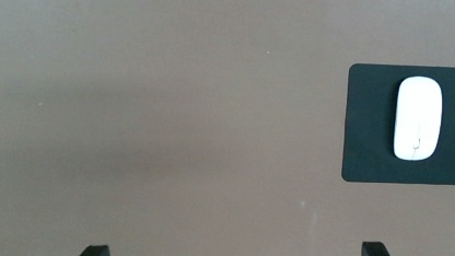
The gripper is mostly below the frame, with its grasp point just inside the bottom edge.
**Question:** What left-right shift would put the TCP in line with the white mouse located at (419, 117)? Report lengths in cm.
**Answer:** 21.2 cm right

**Question:** Does the TCP fall short of the white mouse located at (419, 117) after 30 cm along its heading?
**Answer:** yes

